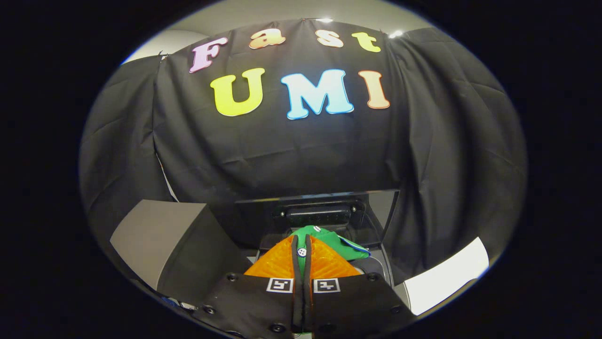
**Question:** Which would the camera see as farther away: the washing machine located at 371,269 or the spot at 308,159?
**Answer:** The spot at 308,159

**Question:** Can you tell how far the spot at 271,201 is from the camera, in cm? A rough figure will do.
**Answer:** About 32 cm

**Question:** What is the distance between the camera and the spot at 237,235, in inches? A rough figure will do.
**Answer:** About 39 in

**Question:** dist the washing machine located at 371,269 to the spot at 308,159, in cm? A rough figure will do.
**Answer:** About 67 cm

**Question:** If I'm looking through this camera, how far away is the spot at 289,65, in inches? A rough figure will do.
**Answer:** About 24 in

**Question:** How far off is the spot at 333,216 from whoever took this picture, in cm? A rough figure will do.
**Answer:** About 31 cm

